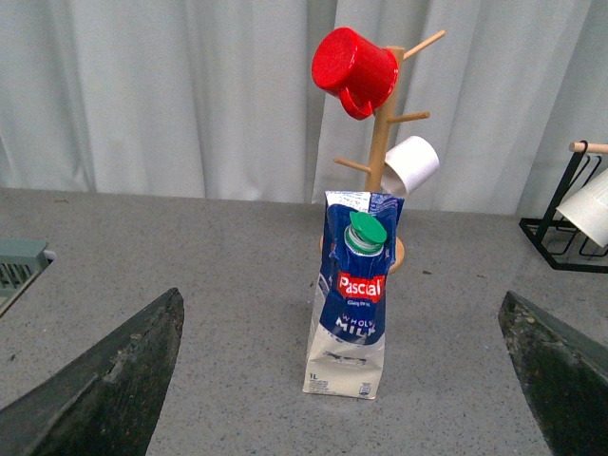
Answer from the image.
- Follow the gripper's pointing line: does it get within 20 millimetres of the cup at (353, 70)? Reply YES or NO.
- NO
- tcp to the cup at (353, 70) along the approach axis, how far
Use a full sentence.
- Projected onto the approach axis, the distance from the fingertips to the cup at (353, 70) comes to 336 millimetres.
